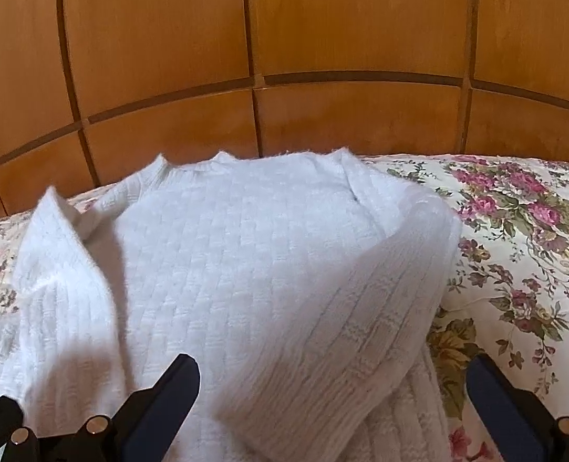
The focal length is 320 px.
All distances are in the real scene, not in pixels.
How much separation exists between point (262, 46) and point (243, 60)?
40 millimetres

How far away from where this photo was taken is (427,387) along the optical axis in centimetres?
16.2

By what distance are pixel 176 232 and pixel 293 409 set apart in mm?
257

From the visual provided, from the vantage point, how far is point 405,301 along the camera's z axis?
0.657ft

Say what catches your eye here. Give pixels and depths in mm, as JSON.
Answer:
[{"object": "orange wooden panelled wall", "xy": [331, 22], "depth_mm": 453}]

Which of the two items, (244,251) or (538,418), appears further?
(244,251)

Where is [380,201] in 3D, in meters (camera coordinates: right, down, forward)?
(0.099, -0.032, 0.327)

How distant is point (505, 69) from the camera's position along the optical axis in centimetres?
45.2

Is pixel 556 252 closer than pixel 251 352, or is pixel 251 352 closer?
pixel 251 352

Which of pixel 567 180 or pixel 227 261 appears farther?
pixel 567 180

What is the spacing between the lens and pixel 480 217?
329 mm

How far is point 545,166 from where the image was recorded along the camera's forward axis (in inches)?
18.12

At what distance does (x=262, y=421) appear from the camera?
0.147 meters

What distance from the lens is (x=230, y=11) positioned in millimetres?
450

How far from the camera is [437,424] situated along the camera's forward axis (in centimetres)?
14.1

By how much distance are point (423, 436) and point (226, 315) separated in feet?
0.535

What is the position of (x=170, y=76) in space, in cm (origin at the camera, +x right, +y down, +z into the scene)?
(-21.3, -28.2, 51.4)

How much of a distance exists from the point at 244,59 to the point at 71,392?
524 millimetres
